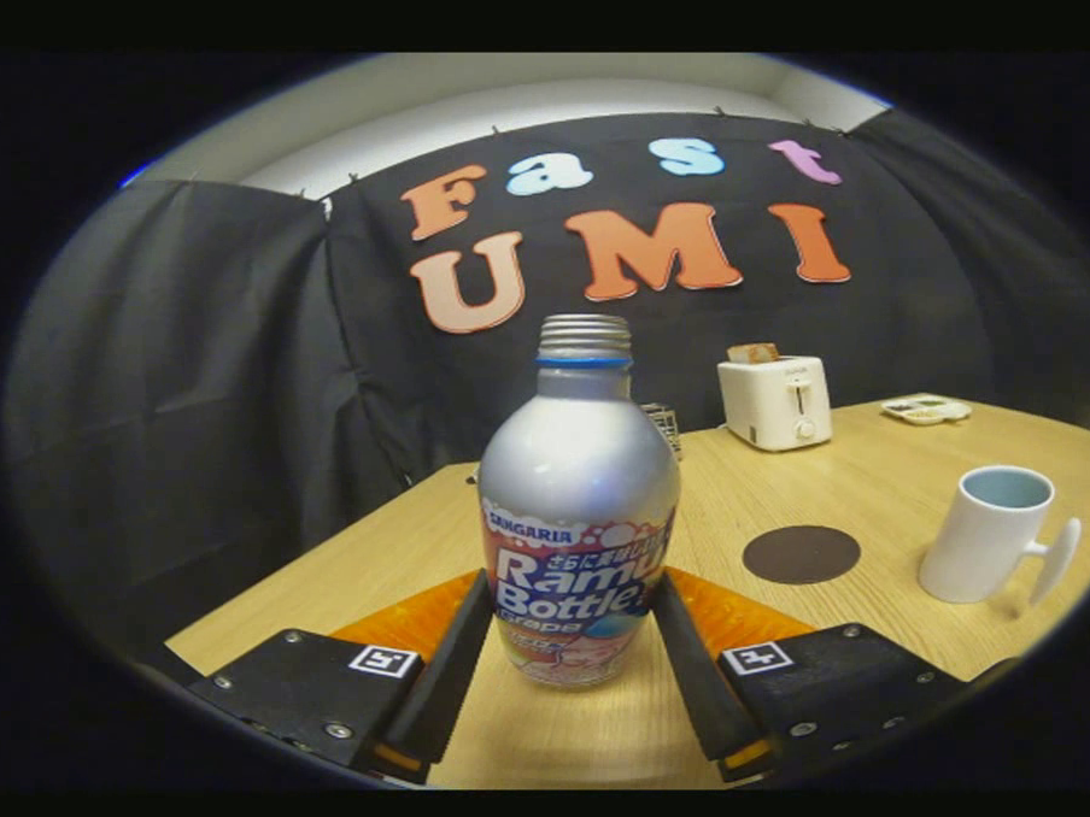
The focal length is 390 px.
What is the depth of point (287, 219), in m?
0.848
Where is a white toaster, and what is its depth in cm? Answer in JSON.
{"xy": [775, 403], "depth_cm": 53.3}
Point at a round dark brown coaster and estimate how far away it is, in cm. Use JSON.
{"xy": [801, 553], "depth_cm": 27.7}
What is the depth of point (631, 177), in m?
0.802
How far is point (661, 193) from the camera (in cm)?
79.7
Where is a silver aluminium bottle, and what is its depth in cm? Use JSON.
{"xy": [578, 493], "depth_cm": 10.0}
